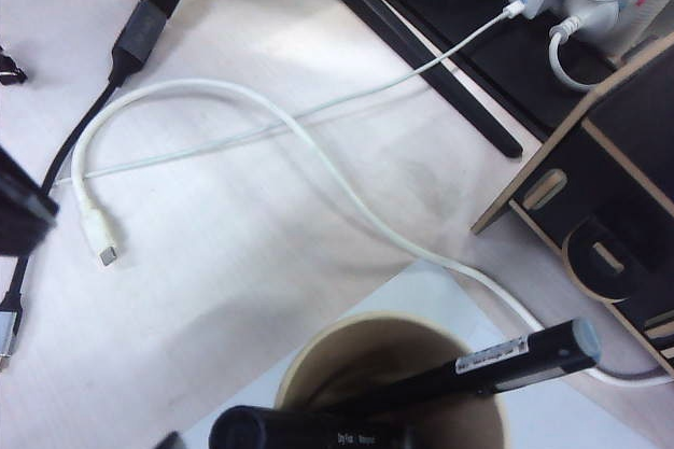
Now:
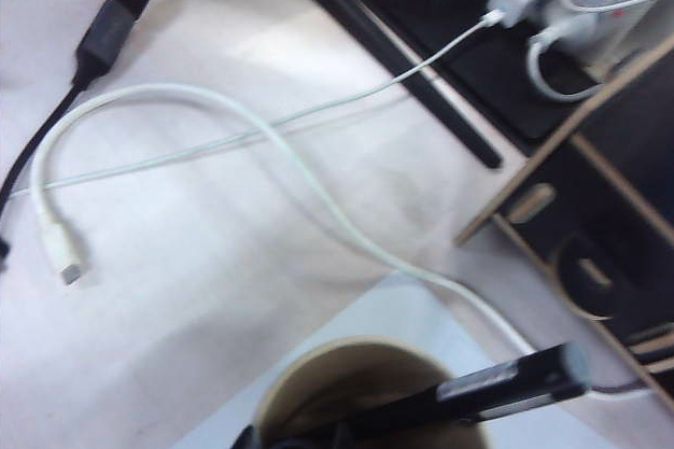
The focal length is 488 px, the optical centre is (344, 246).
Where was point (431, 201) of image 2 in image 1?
[449, 190]
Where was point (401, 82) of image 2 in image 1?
[420, 74]
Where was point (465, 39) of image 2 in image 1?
[486, 30]
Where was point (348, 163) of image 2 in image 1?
[368, 153]
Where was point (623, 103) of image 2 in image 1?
[636, 89]
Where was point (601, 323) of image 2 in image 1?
[615, 307]
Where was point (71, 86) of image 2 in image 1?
[108, 83]
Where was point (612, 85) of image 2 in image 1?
[621, 71]
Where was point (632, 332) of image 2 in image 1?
[649, 317]
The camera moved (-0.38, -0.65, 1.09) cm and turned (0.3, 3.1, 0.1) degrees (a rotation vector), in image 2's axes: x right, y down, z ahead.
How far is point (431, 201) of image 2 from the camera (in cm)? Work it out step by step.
Match in image 1: (449, 190)
Lens distortion: small
Without the rotation = (449, 190) rotated by (-0.3, -3.1, -0.1) degrees = (422, 193)
Disparity in x = 422 - 431 = -9 px, too small to triangulate
Estimated depth ~ 30.4 cm
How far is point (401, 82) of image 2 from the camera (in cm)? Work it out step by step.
Match in image 1: (420, 74)
Lens distortion: small
Without the rotation = (420, 74) rotated by (-0.3, -3.1, -0.1) degrees = (393, 78)
Disparity in x = 393 - 401 = -8 px, too small to triangulate
Estimated depth ~ 34.1 cm
